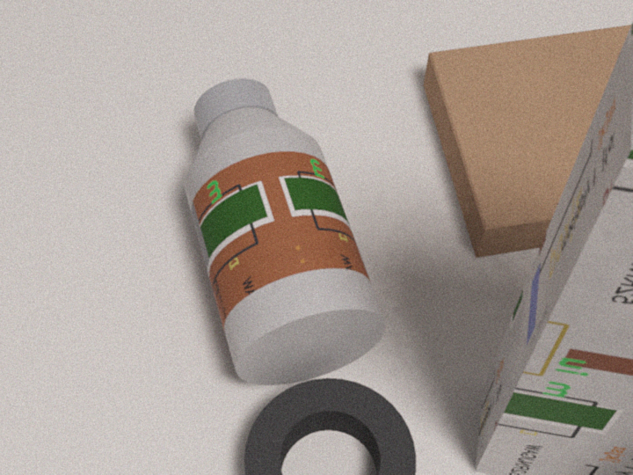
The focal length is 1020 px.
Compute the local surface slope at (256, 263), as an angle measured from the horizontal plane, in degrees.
28
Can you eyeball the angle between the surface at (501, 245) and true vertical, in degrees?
0
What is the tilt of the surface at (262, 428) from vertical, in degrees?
90
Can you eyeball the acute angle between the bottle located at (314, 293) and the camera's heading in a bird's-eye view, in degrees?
18
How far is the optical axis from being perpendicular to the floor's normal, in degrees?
60
